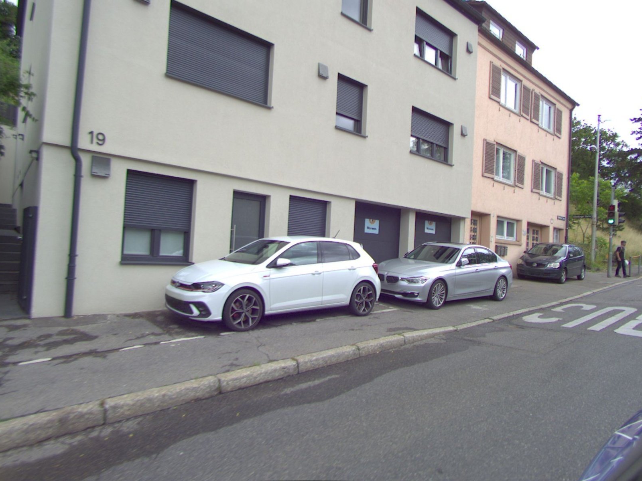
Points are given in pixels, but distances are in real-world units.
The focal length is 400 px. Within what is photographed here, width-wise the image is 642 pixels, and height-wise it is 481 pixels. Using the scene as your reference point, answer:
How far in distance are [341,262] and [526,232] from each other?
13037 mm

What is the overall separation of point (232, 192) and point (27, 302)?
12.9ft

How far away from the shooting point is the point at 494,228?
16.1 m

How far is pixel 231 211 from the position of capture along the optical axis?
8159 mm

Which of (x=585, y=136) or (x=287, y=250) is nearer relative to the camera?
(x=287, y=250)

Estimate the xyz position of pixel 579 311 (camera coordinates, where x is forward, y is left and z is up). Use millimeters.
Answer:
(9476, -5993, -1586)

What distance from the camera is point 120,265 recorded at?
6807 mm

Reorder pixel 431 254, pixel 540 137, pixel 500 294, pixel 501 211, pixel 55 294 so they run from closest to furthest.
pixel 55 294
pixel 500 294
pixel 431 254
pixel 501 211
pixel 540 137

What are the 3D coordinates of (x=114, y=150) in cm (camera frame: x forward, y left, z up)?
(661, 350, 146)

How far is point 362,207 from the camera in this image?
11336 mm

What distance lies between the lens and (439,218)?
13.9 m

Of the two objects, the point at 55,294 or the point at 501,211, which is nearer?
the point at 55,294

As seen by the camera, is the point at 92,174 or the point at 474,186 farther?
the point at 474,186

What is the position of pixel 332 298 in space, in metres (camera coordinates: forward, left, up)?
(7.11, -0.19, -0.99)

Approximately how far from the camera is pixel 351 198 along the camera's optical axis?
33.9 feet

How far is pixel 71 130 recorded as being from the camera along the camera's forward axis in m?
6.21

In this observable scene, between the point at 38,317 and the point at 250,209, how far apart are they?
4.28 m

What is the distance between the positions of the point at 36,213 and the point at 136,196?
1.54 meters

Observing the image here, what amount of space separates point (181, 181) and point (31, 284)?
2.97 meters

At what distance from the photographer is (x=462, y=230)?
14.1 m

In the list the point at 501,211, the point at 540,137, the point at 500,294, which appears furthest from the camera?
the point at 540,137

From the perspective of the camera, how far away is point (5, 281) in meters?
7.59

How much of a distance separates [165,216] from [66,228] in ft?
5.48
